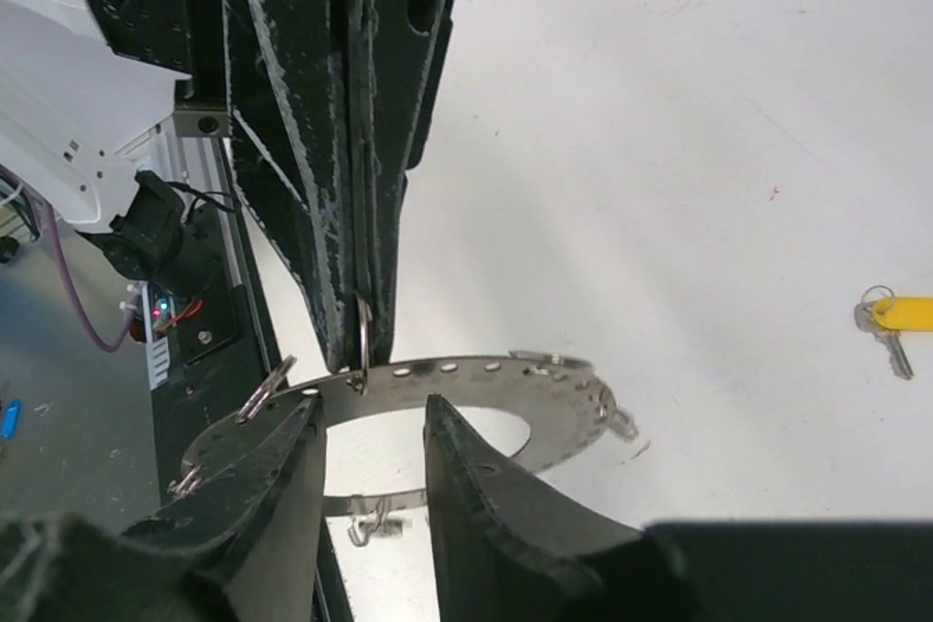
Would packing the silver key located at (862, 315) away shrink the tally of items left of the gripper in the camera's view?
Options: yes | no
no
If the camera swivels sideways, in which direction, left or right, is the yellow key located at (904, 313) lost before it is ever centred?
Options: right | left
left
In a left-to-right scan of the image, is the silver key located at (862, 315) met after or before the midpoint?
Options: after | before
after
